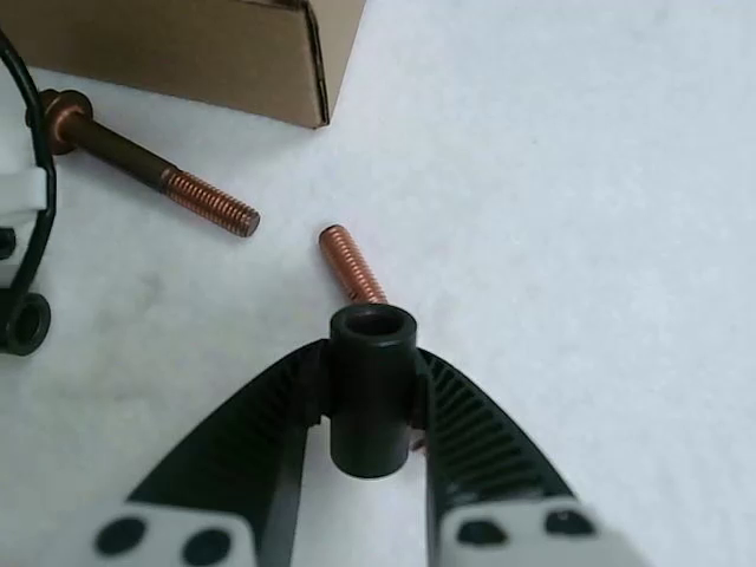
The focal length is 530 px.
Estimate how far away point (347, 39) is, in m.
0.169
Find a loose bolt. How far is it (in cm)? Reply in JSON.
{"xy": [351, 262], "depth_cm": 15.5}
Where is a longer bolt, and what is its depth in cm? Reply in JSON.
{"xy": [155, 164], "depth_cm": 15.7}
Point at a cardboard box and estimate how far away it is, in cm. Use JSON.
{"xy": [235, 52], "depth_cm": 14.4}
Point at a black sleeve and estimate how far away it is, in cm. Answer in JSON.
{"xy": [372, 402], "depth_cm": 12.1}
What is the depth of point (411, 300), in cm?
16.0
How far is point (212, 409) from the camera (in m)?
0.152
